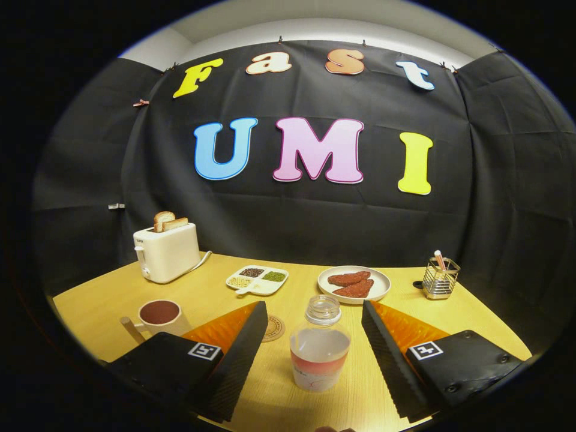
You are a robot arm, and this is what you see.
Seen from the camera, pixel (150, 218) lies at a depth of 882 mm.
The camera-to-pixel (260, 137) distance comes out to 727 mm.
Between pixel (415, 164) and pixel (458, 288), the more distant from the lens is pixel (415, 164).
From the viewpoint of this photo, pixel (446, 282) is 342 mm away.
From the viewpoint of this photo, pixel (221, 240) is 804 mm away.
